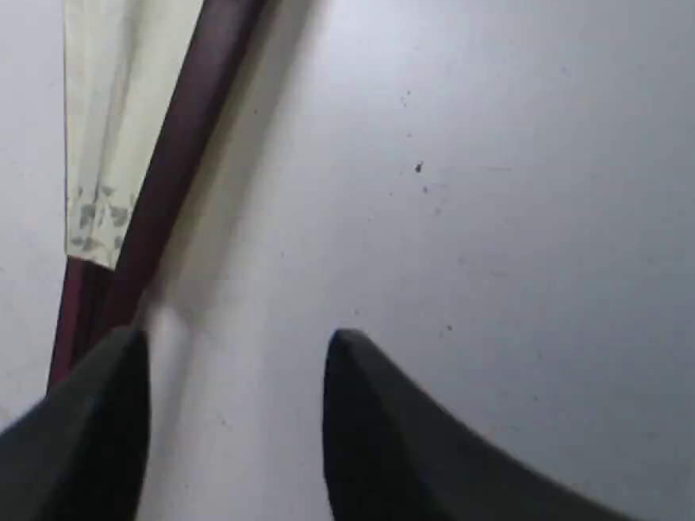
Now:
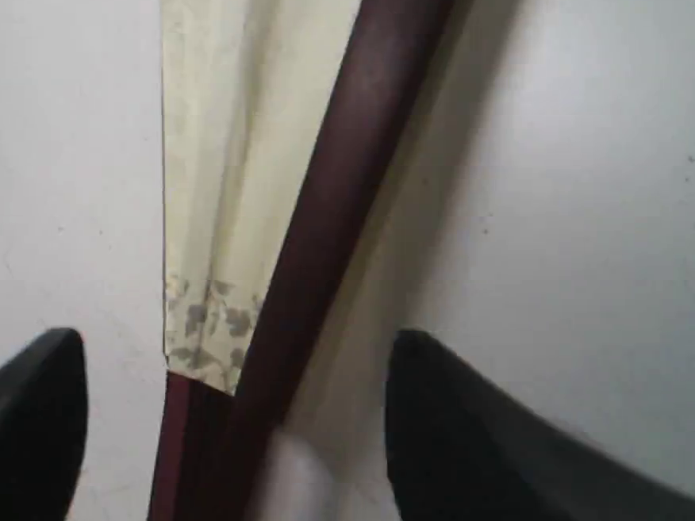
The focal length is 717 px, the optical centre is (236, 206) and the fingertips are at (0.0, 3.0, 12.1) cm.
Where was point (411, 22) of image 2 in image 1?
[242, 0]
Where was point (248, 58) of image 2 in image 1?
[129, 18]
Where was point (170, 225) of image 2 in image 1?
[70, 147]
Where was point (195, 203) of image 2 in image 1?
[88, 130]
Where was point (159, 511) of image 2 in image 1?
[60, 354]
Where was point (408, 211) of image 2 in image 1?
[243, 132]
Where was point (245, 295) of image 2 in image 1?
[124, 196]
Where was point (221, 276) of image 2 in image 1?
[107, 182]
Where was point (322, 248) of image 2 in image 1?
[181, 151]
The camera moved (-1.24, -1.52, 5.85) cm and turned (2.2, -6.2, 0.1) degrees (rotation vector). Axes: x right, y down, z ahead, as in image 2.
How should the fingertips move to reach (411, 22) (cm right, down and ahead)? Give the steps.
In image 1: (242, 0)
Lens distortion: small
Without the rotation = (242, 0) rotated by (-2.2, 6.2, -0.1) degrees = (319, 28)
Shift in x = 319 - 411 = -92 px
Pixels from centre = 319 - 236 = 83 px
Depth = (focal length * move right - pixels from centre * move ahead) / shift = (717 * (-1.24) - 83 * 5.85) / (-92) = (-889.08 - 485.55) / (-92) = -1374.63 / (-92) = 14.9 cm
Right of the camera = (x - centre x) * depth / focal length = (411 - 236) * 14.9 / 717 = 3.6 cm
Down from the camera = (y - centre y) * depth / focal length = (22 - 206) * 14.9 / 717 = -3.8 cm
Offset = (right, down, depth) - fingertips = (3.6, -3.8, 14.9) - (0.0, 3.0, 12.1) = (3.6, -6.8, 2.8) cm
Between the fingers? no
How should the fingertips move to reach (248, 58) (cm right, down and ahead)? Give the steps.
In image 1: (129, 18)
Lens distortion: small
Without the rotation = (129, 18) rotated by (-2.2, 6.2, -0.1) degrees = (208, 49)
Shift in x = 208 - 248 = -40 px
Pixels from centre = 208 - 236 = -28 px
Depth = (focal length * move right - pixels from centre * move ahead) / shift = (717 * (-1.24) - (-28) * 5.85) / (-40) = (-889.08 - (-163.8)) / (-40) = -725.28 / (-40) = 18.1 cm
Right of the camera = (x - centre x) * depth / focal length = (248 - 236) * 18.1 / 717 = 0.3 cm
Down from the camera = (y - centre y) * depth / focal length = (58 - 206) * 18.1 / 717 = -3.7 cm
Offset = (right, down, depth) - fingertips = (0.3, -3.7, 18.1) - (0.0, 3.0, 12.1) = (0.3, -6.7, 6.0) cm
Between the fingers? no
